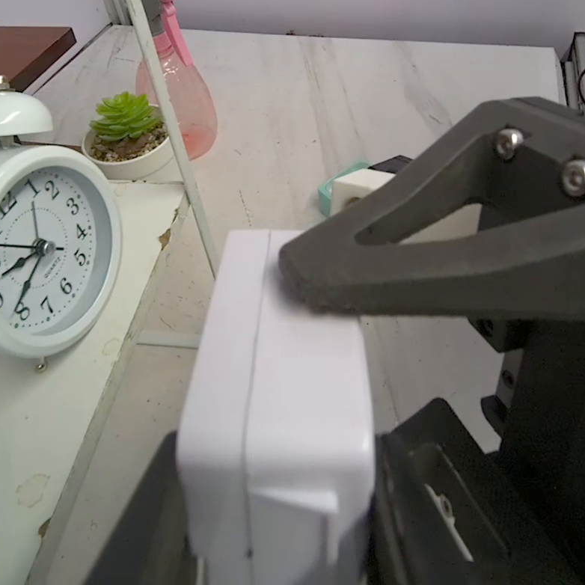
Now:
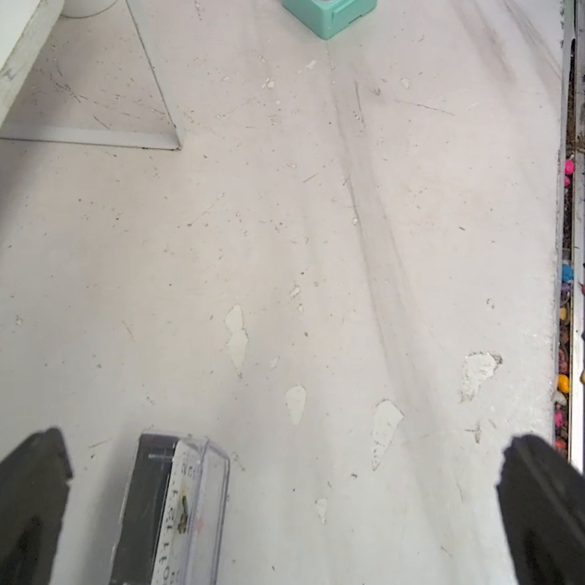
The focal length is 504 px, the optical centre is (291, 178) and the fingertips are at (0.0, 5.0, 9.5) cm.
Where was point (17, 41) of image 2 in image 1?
[137, 308]
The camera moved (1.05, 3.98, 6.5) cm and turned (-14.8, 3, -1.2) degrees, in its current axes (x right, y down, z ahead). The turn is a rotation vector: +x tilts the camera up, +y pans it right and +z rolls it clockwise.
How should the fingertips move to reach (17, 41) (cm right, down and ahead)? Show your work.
In image 1: (137, 308)
Lens distortion: small, but non-square pixels can throw off triangulation
Estimated depth ≈ 18.2 cm
Right of the camera ≈ -9.9 cm
Down from the camera ≈ -4.6 cm
From the fingertips = (right, down, depth) − fingertips = (-9.9, -4.6, 18.2) − (0.0, 5.0, 9.5) = (-9.9, -9.6, 8.7) cm
Between the fingers? no
